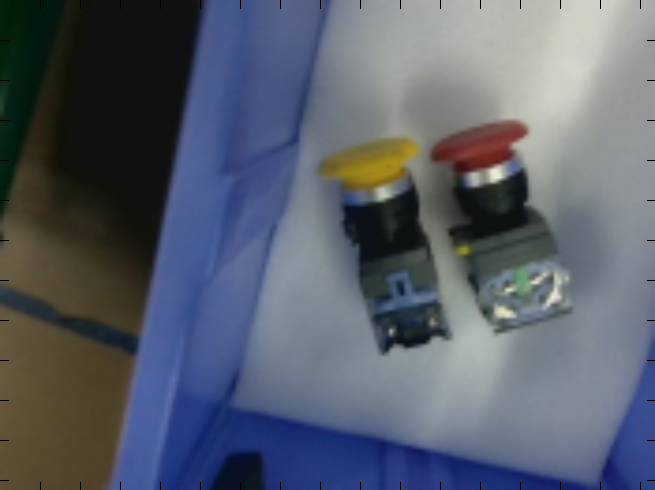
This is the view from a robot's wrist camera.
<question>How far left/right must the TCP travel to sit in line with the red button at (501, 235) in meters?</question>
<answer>right: 0.022 m</answer>
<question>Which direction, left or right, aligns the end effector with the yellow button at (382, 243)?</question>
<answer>left</answer>
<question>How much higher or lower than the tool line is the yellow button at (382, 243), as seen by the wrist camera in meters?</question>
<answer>up: 0.041 m</answer>
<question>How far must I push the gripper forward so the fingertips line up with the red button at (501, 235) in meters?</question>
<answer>0.096 m</answer>
